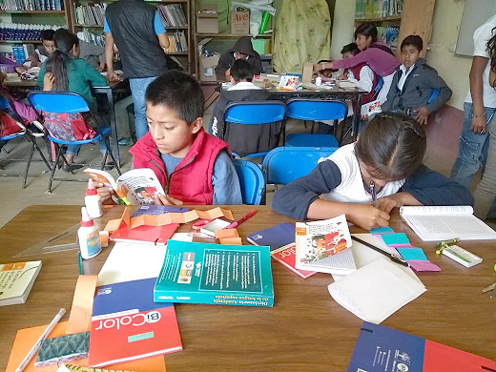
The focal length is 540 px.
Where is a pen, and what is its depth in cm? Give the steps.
Pixel: (382, 252)
Edge pixels: (351, 236), (408, 265)
Span in the image = sqrt((408 - 351)**2 + (265 - 236)**2) = 64 px
Actual span ~ 12.7 cm
Distance from the camera = focal length * actual span / span in the image = 540 * 12.7 / 64 = 107.2 cm
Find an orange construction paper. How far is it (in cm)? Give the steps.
Pixel: (82, 304)
Edge pixels: (75, 332), (89, 275)
Span in the image = sqrt((89 - 75)**2 + (332 - 275)**2) = 59 px
Actual span ~ 10.0 cm
Distance from the camera = focal length * actual span / span in the image = 540 * 10.0 / 59 = 91.5 cm
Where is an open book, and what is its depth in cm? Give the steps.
Pixel: (130, 185)
Edge pixels: (84, 172), (164, 193)
Span in the image = sqrt((164 - 84)**2 + (193 - 172)**2) = 83 px
Actual span ~ 20.0 cm
Distance from the camera = focal length * actual span / span in the image = 540 * 20.0 / 83 = 130.1 cm
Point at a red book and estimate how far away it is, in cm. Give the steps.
Pixel: (131, 324)
Edge pixels: (90, 333), (175, 316)
Span in the image = sqrt((175 - 90)**2 + (333 - 316)**2) = 87 px
Actual span ~ 14.0 cm
Distance from the camera = focal length * actual span / span in the image = 540 * 14.0 / 87 = 86.9 cm
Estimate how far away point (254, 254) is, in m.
1.055
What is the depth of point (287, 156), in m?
1.658
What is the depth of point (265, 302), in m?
0.933
